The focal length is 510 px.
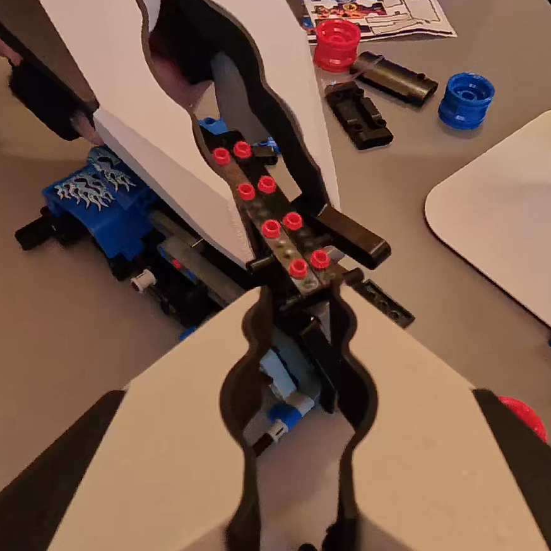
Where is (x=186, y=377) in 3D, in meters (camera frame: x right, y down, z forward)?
(-0.017, 0.020, 0.096)

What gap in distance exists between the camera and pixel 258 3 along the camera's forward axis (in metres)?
0.175

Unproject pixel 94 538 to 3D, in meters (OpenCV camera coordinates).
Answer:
(-0.024, 0.035, 0.065)

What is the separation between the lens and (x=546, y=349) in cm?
24.3

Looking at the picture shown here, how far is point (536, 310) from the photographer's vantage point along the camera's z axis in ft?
0.832

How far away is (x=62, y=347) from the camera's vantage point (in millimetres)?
238

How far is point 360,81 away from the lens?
369mm

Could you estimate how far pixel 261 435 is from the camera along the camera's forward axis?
20.1 cm

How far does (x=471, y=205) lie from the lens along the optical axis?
0.974 feet

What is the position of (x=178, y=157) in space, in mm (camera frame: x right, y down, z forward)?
(-28, -33, 158)

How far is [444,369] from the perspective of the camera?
96 mm

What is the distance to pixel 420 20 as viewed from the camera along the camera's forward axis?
1.373ft
